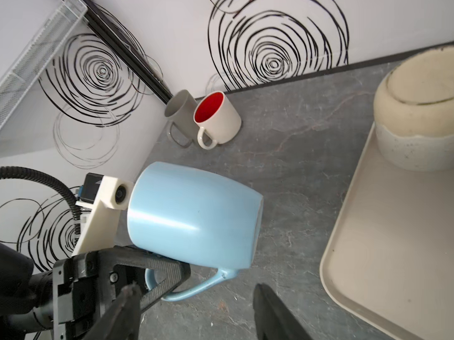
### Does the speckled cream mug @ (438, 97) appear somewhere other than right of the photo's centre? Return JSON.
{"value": "no"}

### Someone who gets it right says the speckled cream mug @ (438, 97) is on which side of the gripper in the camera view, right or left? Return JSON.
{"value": "right"}

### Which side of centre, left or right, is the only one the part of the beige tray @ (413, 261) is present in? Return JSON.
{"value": "right"}

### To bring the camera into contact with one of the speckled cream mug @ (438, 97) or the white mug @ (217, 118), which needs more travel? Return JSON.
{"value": "the white mug"}

